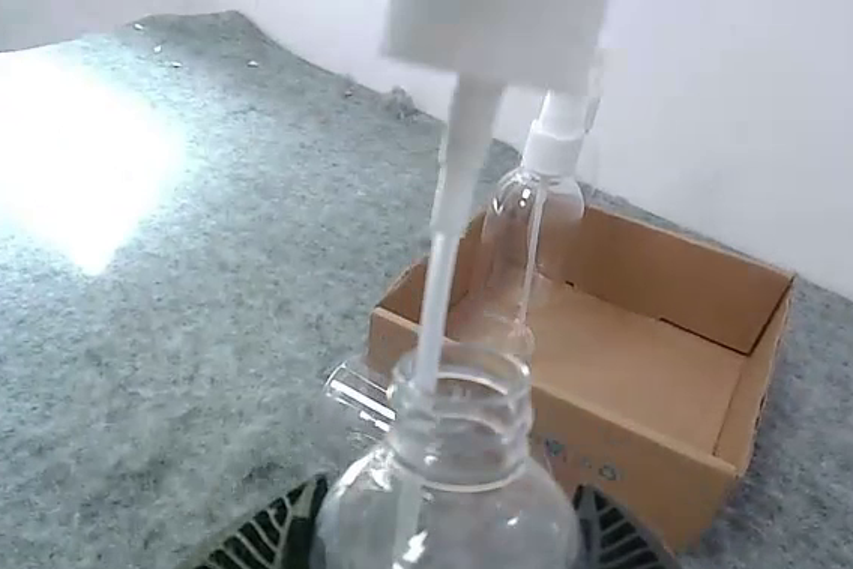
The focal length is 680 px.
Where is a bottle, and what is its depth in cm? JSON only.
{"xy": [472, 563], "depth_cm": 10.1}
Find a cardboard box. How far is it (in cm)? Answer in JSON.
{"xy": [660, 329], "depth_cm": 39.2}
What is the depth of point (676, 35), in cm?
44.3
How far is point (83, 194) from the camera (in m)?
0.443
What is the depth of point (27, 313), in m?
0.352
